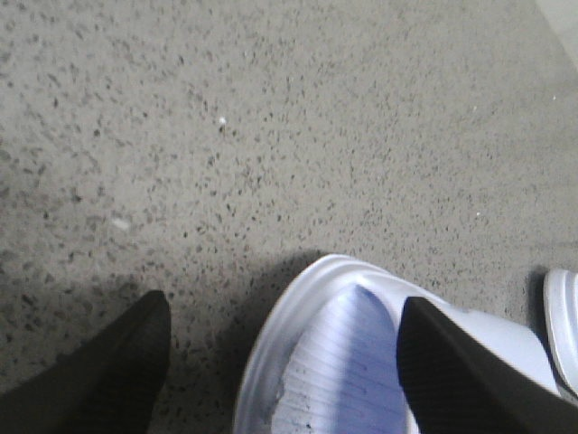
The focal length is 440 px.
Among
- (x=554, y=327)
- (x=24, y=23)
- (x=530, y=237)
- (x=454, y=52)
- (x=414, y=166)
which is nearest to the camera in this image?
(x=24, y=23)

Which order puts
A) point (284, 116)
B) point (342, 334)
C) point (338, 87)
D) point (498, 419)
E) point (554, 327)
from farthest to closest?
1. point (554, 327)
2. point (338, 87)
3. point (284, 116)
4. point (342, 334)
5. point (498, 419)

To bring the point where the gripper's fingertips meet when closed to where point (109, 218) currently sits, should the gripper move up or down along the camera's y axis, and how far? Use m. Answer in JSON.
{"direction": "up", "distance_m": 0.027}

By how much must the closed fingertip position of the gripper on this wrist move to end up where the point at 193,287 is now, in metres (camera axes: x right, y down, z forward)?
(-0.031, -0.004, 0.032)

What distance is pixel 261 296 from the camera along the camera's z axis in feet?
0.54

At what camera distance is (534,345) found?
0.19 meters

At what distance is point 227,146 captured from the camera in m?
0.17

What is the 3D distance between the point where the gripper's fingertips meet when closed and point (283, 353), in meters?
0.03

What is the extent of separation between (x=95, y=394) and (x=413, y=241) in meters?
0.19

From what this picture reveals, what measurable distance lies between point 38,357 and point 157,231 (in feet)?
0.15

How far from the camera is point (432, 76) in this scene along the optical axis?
28.9 cm

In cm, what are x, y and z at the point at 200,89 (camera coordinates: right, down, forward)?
(-3.3, -4.1, 16.5)

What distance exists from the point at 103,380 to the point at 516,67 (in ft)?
1.38

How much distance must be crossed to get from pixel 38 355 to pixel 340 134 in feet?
0.50

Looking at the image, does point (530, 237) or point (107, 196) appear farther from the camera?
point (530, 237)

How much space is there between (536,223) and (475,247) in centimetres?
10.7

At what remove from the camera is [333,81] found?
0.721 feet

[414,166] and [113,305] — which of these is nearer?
[113,305]

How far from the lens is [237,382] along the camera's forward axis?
15.2cm

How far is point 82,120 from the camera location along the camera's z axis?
5.30 inches

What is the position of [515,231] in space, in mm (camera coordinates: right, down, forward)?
(164, 24, 326)

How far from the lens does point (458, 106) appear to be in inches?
12.04

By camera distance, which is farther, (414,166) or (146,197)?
(414,166)

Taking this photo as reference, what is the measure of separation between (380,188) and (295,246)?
2.70 inches

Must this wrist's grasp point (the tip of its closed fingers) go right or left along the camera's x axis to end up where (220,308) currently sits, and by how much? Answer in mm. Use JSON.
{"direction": "left", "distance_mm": 23}

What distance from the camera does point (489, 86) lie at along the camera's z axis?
347 millimetres

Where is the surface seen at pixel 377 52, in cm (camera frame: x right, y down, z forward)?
(5.0, -8.2, 25.2)
